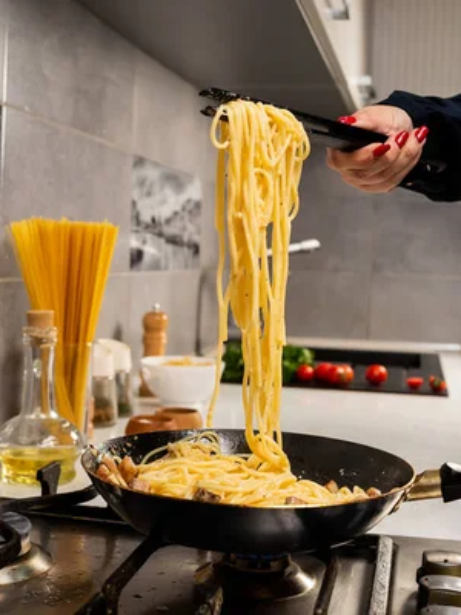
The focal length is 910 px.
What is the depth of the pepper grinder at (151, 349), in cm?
209.8
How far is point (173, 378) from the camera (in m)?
1.811
